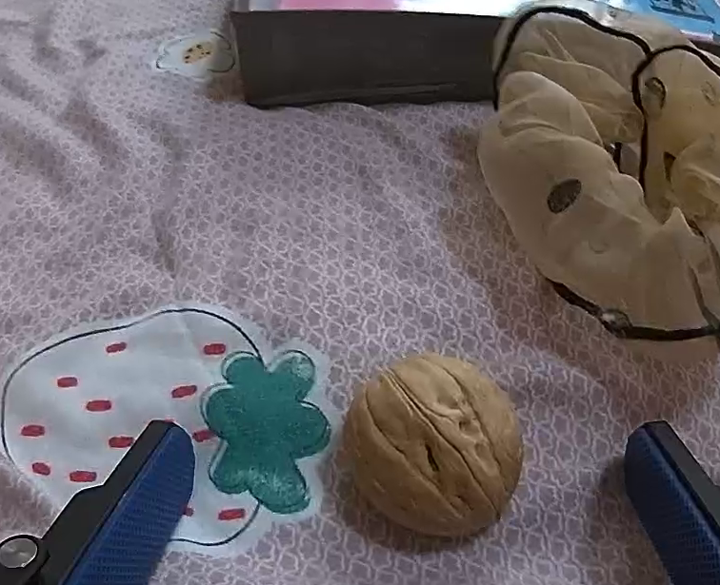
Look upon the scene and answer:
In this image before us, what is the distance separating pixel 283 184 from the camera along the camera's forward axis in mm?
164

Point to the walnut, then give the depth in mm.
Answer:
(430, 457), 98 mm

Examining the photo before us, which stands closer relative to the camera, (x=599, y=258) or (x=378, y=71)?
(x=599, y=258)

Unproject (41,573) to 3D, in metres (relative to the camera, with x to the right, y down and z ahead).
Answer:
(-0.047, 0.041, 0.069)

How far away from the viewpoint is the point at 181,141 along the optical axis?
0.568ft

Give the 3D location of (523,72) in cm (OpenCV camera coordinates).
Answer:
(4.1, -5.7, 14.0)

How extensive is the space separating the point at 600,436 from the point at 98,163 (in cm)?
15.7

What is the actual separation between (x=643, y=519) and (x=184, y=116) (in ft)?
0.566

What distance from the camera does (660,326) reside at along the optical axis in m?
0.112

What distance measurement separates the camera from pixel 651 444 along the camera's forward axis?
9.9 cm

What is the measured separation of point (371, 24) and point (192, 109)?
6.5cm

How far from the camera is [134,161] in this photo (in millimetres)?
166

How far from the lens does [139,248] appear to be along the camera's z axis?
14.7 cm

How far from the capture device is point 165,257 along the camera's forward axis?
14.6 centimetres

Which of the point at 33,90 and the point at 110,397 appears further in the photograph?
the point at 33,90

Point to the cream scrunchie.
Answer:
(652, 195)

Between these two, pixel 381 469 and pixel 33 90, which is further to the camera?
pixel 33 90

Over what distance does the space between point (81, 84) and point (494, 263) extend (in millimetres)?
159

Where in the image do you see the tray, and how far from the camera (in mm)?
(366, 62), 182 mm

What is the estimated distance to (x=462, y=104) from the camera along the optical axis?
191 mm
